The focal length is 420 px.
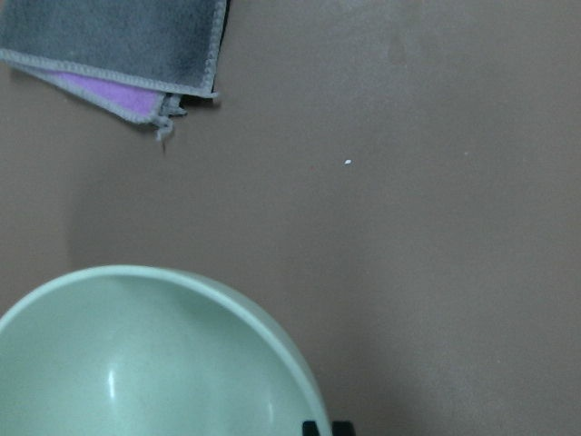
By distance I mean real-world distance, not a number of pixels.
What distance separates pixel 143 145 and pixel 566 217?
236 mm

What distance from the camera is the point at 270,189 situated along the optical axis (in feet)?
0.783

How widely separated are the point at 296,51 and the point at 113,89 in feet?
0.353

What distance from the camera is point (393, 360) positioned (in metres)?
0.234

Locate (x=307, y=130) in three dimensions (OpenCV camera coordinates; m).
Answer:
(0.009, -0.048, 0.235)

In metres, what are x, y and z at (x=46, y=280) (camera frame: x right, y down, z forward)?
(-0.152, 0.039, 0.260)

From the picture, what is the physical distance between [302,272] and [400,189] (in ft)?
0.234

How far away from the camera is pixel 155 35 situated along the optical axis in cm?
23.6

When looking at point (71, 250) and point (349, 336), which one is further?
point (71, 250)

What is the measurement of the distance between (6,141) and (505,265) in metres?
0.301

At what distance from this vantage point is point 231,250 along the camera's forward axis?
0.243m

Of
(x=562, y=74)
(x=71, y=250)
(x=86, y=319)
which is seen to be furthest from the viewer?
(x=71, y=250)

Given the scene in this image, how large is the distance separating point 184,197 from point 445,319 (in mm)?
162

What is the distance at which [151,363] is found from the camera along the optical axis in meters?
0.203

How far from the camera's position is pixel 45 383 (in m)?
0.190

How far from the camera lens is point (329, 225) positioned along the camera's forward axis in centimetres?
23.5

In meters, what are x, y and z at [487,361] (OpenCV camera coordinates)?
(0.106, 0.079, 0.227)

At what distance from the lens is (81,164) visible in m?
0.253

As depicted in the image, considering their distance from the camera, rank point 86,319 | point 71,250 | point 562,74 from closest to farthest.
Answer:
point 86,319 < point 562,74 < point 71,250

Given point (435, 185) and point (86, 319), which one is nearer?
point (86, 319)

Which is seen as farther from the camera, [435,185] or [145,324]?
[435,185]

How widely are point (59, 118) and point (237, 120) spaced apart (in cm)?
11.1

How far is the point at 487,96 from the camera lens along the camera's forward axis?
0.221 m
